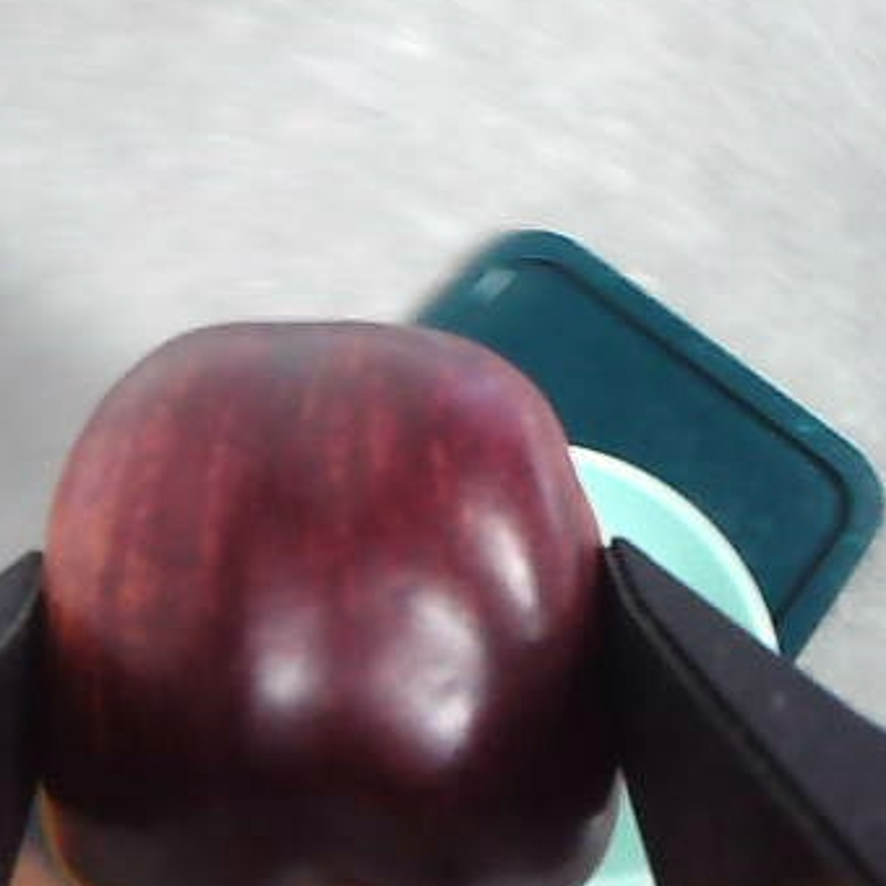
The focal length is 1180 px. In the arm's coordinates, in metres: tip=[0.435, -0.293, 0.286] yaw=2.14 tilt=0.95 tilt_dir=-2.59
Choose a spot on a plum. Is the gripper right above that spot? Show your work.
Plum: pixel (327, 621)
Going straight down, the gripper lands at: (342, 580)
Gap right in the picture ≈ -0.002 m
Gap up in the picture ≈ -0.013 m
Picture right, in the arm's axes = (cos(yaw), sin(yaw)) = (cos(2.14), sin(2.14)) = (-0.539, 0.842)
Picture up, in the arm's axes = (-sin(yaw), cos(yaw)) = (-0.842, -0.539)
Move = gap right × picture right + gap up × picture up = -0.002 × (-0.539, 0.842) + (-0.013) × (-0.842, -0.539) = (0.012, 0.005) m
Target = tip + move = (0.435, -0.293) + (0.012, 0.005) = (0.447, -0.288) m
Length of the move = √(0.012² + 0.005²) = 0.013 m
Lined up (within 0.02 m)? 0.013 < 0.02, so yes
